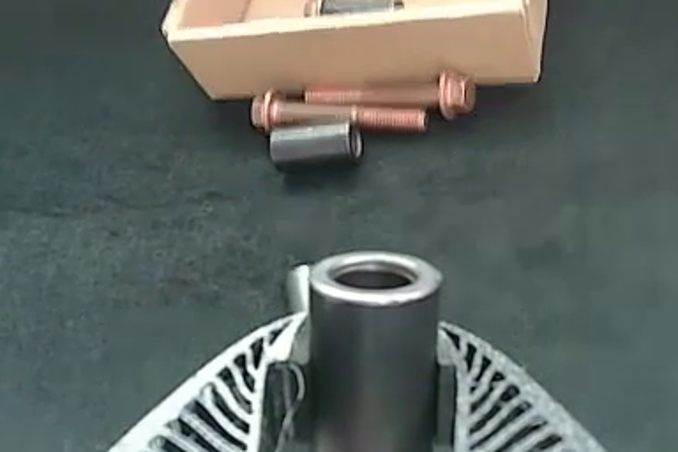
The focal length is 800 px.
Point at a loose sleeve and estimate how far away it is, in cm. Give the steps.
Pixel: (316, 142)
Edges: (268, 146), (360, 139)
Span in the image = sqrt((360 - 268)^2 + (146 - 139)^2) = 92 px
True span ≈ 3.8 cm
Distance = focal length * true span / span in the image = 800 * 3.8 / 92 = 33.0 cm
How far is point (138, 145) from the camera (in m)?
0.374
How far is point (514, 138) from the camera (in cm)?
30.9
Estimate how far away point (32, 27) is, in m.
0.459
